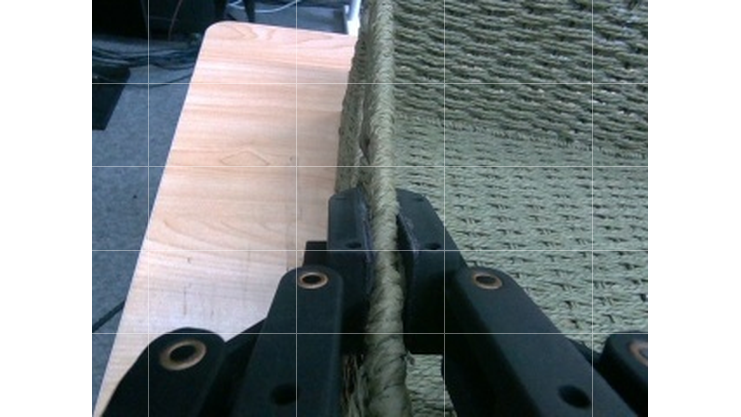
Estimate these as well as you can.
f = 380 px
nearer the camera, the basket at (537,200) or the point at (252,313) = the point at (252,313)
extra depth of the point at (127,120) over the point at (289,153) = 0.823 m
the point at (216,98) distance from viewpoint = 0.268 m
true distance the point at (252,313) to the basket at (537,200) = 0.194 m
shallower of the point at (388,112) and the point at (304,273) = the point at (304,273)
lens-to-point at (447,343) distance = 0.079 m
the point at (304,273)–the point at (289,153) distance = 0.185 m
